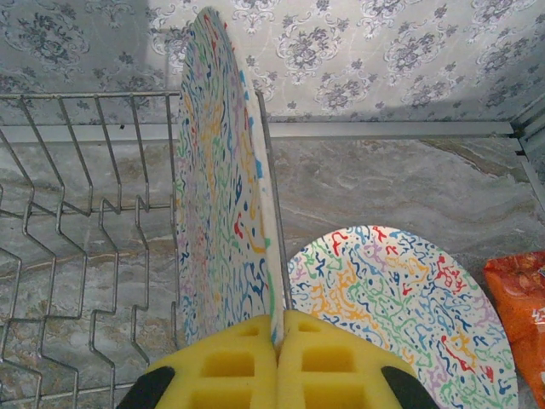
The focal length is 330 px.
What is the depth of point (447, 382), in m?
0.312
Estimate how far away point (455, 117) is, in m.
0.473
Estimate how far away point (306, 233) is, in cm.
35.4
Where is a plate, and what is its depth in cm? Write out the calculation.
Position in the image: (379, 281)
Opposite edges: (313, 242), (516, 379)
Span in pixels = √((516 − 313)² + (379 − 242)²) = 245 px
Actual span ≈ 23.2 cm
Depth = focal length × actual span ÷ span in pixels = 330 × 23.2 ÷ 245 = 31.2 cm
